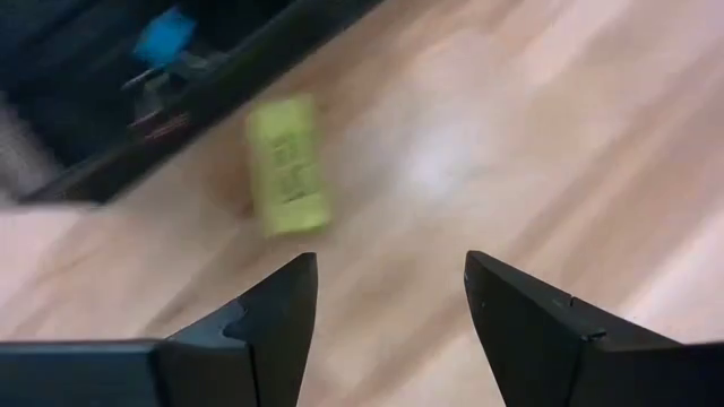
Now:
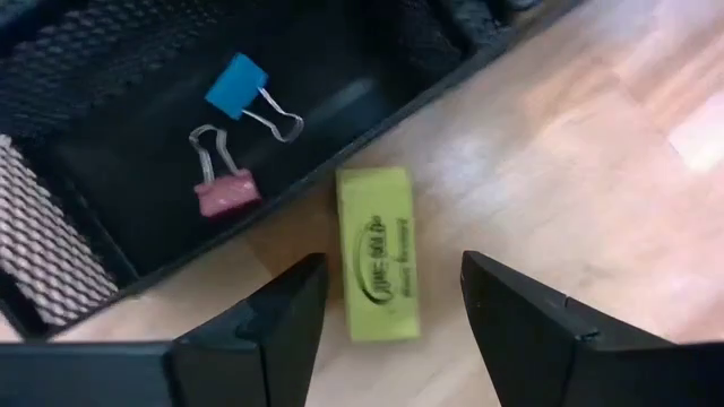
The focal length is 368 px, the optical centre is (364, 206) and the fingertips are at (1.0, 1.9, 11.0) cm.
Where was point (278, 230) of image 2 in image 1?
[203, 155]
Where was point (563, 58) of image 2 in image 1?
[420, 7]
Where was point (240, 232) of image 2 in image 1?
[172, 158]
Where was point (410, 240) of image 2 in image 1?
[309, 151]
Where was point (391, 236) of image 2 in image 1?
[294, 150]
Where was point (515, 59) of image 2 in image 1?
[381, 10]
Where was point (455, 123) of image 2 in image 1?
[341, 63]
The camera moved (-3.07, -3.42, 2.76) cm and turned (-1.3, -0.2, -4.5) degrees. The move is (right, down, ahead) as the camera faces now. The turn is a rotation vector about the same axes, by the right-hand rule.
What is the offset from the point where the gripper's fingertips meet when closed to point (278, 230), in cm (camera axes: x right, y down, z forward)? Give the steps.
Same point in image 1: (203, 155)
Lens distortion: small
Corrected for the turn = (203, 155) rotated by (1.3, 0.2, 4.5) degrees = (209, 134)
Disparity in y = 134 − 230 = -96 px
Pixels from centre = 134 − 206 = -72 px
Depth = (focal length × move down − pixels from centre × move ahead) ÷ disparity = (368 × (-3.42) − (-72) × 2.76) ÷ (-96) = (-1258.56 − (-198.72)) ÷ (-96) = -1059.84 ÷ (-96) = 11.0 cm
Right of the camera = (x − centre x) × depth ÷ focal length = (278 − 364) × 11.0 ÷ 368 = -2.6 cm
Down from the camera = (y − centre y) × depth ÷ focal length = (230 − 206) × 11.0 ÷ 368 = 0.7 cm
Offset = (right, down, depth) − fingertips = (-2.6, 0.7, 11.0) − (1.0, 1.9, 11.0) = (-3.6, -1.2, 0.0) cm
Between the fingers? maybe
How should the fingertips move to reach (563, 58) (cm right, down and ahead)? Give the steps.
Same point in image 1: (420, 7)
Lens distortion: small
Corrected for the turn = (420, 7) rotated by (1.3, 0.2, 4.5) degrees = (438, 1)
Disparity in x = 438 − 563 = -125 px
Pixels from centre = 438 − 364 = 74 px
Depth = (focal length × move right − pixels from centre × move ahead) ÷ disparity = (368 × (-3.07) − 74 × 2.76) ÷ (-125) = (-1129.76 − 204.24) ÷ (-125) = -1334 ÷ (-125) = 10.7 cm
Right of the camera = (x − centre x) × depth ÷ focal length = (563 − 364) × 10.7 ÷ 368 = 5.8 cm
Down from the camera = (y − centre y) × depth ÷ focal length = (58 − 206) × 10.7 ÷ 368 = -4.3 cm
Offset = (right, down, depth) − fingertips = (5.8, -4.3, 10.7) − (1.0, 1.9, 11.0) = (4.8, -6.2, -0.3) cm
Between the fingers? no
